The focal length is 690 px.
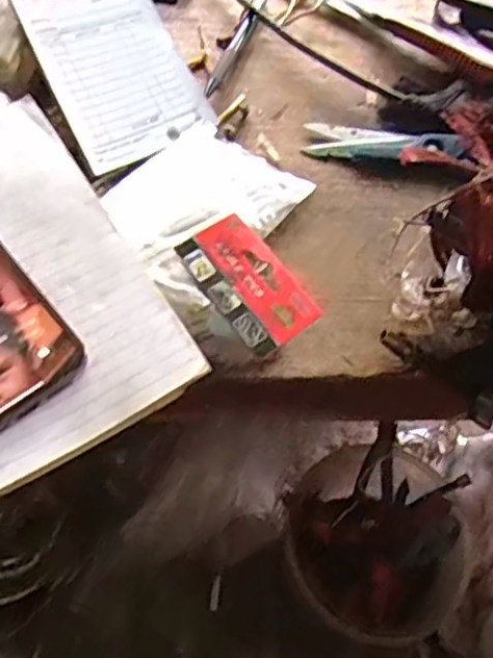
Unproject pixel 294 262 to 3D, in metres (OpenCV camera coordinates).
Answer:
(0.031, -0.042, 0.434)

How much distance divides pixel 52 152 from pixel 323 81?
225mm

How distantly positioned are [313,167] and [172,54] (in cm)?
13.4

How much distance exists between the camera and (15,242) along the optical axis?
37.1 cm

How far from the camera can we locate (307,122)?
49.6cm

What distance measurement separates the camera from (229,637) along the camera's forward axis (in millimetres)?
668

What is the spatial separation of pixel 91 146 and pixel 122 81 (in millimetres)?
57

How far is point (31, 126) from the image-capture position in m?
0.41

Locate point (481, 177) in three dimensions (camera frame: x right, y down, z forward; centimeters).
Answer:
(13.0, -8.4, 37.4)

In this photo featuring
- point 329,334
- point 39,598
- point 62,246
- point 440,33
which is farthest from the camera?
point 39,598

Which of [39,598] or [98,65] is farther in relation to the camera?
[39,598]

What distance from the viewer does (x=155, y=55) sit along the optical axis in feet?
1.60

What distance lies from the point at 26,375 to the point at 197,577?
16.32 inches

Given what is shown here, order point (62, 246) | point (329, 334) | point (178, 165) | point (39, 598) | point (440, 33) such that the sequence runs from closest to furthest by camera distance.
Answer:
point (62, 246) → point (329, 334) → point (178, 165) → point (440, 33) → point (39, 598)

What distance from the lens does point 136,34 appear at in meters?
0.48

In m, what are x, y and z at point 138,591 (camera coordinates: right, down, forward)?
(-0.103, 0.249, 0.674)

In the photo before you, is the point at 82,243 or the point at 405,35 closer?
the point at 82,243

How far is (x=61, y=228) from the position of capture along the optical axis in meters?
0.38

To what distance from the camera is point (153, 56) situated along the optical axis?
1.596 ft

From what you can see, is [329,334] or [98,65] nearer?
[329,334]

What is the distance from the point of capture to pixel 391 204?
18.15 inches

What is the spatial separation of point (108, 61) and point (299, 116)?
14.2 centimetres

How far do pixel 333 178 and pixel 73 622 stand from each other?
47.0 centimetres
